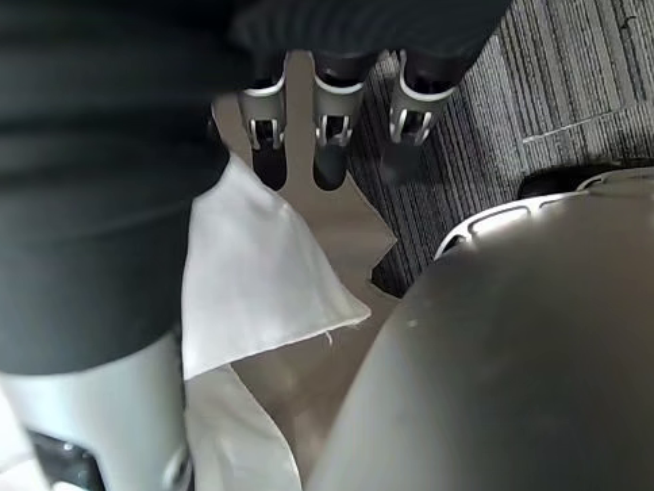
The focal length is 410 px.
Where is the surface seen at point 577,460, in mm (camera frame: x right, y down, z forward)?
(52, 45, 85)

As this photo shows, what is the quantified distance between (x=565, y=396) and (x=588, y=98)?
0.632m

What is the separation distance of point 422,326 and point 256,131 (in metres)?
0.090

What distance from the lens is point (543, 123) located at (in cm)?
62.5

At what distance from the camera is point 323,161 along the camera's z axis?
16.7cm

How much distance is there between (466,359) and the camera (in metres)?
0.122

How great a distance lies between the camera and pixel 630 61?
58.7cm

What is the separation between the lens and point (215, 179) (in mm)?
60

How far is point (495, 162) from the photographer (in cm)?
65.0

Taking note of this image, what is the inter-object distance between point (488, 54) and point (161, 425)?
0.701 meters

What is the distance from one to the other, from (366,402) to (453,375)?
0.088ft

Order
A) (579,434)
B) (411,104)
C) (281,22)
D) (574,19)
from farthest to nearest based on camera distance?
(574,19), (411,104), (579,434), (281,22)

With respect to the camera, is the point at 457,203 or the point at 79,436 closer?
the point at 79,436

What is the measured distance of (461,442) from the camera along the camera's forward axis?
0.098 meters

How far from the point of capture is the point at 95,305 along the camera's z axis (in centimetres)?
5.6

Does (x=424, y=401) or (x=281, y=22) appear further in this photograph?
(x=424, y=401)

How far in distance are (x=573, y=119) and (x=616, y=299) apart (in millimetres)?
582

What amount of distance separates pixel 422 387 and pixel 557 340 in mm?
40

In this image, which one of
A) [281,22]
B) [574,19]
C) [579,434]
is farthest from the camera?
[574,19]

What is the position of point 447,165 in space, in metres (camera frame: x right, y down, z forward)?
(0.189, -0.124, 0.674)

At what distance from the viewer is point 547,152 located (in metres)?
0.626

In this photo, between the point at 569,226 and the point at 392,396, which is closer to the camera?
the point at 392,396

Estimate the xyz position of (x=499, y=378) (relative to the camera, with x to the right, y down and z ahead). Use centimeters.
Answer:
(4.7, 3.6, 11.2)
